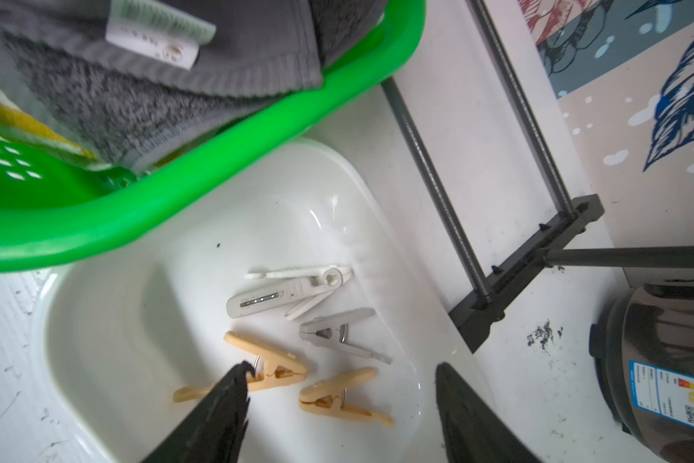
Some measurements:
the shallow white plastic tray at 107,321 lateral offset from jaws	Left: 12.2 cm.
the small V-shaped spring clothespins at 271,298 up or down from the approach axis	Down.
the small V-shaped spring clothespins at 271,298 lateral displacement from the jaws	Left: 5.1 cm.
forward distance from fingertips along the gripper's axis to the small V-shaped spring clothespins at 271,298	7.9 cm.
